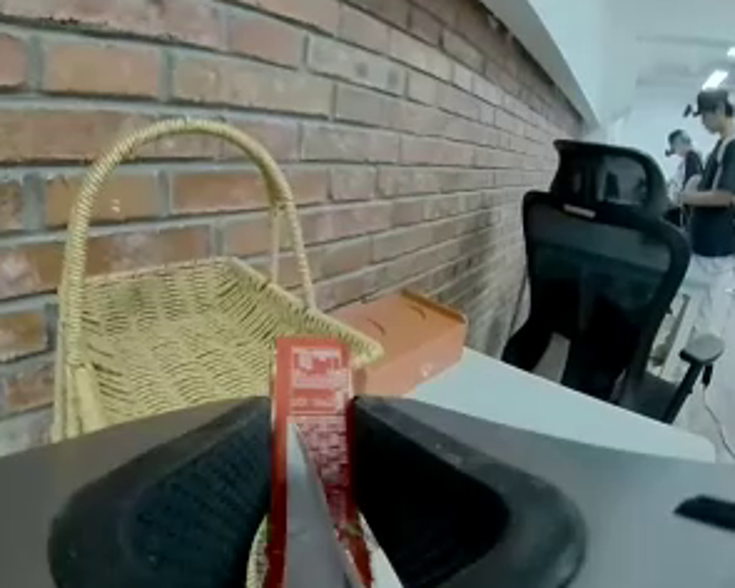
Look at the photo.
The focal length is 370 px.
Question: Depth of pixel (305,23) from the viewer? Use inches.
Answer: 15.0 inches.

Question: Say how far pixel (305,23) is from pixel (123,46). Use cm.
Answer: 23.5 centimeters.

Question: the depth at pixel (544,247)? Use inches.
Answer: 41.3 inches.

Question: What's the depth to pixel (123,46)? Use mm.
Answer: 237 millimeters.

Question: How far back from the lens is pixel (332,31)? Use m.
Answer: 0.419 meters.

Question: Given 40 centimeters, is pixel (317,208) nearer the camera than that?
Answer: No.

